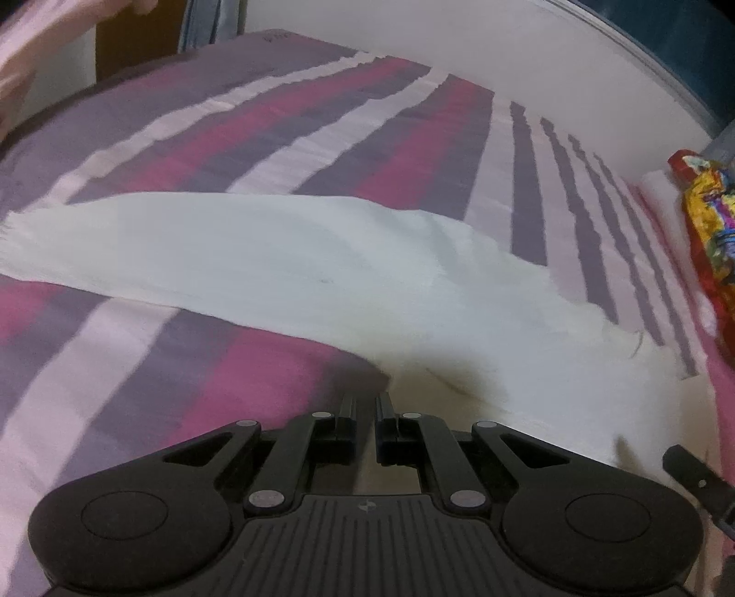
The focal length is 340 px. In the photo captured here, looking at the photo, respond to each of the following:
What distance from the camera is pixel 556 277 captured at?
32.4 cm

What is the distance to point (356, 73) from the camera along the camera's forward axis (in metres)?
0.63

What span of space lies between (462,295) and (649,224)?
0.77 metres

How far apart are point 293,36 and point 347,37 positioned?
0.600ft

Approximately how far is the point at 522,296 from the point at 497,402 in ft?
0.37

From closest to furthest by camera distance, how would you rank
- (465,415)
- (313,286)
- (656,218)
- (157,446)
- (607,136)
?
(157,446)
(465,415)
(313,286)
(656,218)
(607,136)

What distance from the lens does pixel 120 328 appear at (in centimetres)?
17.6

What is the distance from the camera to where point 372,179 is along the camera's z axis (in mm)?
337

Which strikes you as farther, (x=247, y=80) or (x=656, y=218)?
(x=656, y=218)

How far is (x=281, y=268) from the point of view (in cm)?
23.2

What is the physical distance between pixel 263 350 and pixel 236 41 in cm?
94.8

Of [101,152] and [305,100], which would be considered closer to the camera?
[101,152]

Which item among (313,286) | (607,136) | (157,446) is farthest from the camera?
(607,136)

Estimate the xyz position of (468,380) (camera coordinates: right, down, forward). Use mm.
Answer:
(65, 41, 215)

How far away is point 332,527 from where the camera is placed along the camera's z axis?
0.05 metres

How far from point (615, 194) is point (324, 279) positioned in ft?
2.63

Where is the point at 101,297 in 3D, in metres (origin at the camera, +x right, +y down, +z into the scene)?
(-0.183, -0.014, 0.183)

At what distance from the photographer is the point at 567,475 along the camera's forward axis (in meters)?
0.06

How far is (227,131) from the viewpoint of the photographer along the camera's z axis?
1.127ft

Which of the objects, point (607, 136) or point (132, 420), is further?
point (607, 136)

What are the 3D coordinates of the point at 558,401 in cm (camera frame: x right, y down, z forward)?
(14.1, 6.2, 22.3)

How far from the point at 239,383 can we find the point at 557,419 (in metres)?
0.21

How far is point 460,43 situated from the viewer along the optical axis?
0.78 meters
